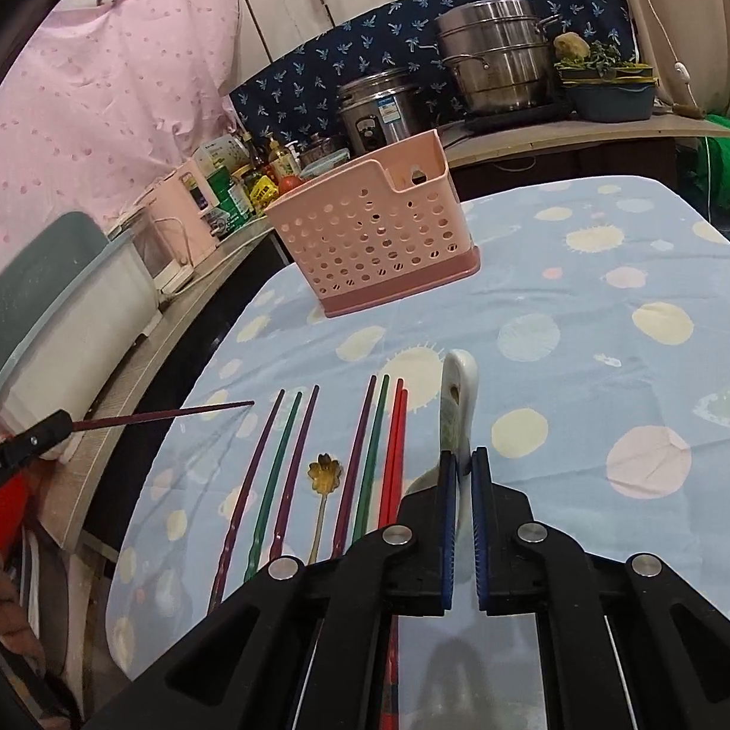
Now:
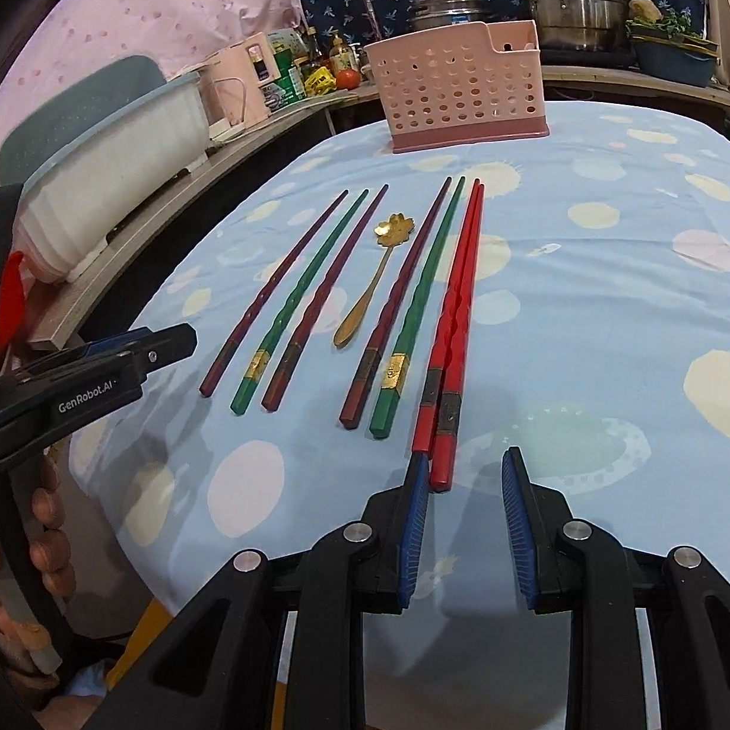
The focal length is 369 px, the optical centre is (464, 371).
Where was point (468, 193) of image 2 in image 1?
[391, 406]
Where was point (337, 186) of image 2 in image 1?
[275, 379]
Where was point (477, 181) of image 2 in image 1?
[399, 383]
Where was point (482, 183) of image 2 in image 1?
[404, 386]
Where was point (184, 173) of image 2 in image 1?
[142, 338]
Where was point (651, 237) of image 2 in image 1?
[580, 459]
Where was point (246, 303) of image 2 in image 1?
[217, 543]
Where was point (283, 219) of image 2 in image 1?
[231, 425]
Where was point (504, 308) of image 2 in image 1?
hidden
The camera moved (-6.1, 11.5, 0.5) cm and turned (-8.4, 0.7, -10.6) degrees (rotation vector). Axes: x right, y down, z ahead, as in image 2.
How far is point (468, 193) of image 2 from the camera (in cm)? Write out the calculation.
Same point in image 1: (391, 406)
Lens distortion: too large to triangulate
Depth ≈ 26.6 cm
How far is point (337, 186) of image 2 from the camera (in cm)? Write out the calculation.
Same point in image 1: (275, 379)
Lens distortion: too large to triangulate
Depth ≈ 33.8 cm
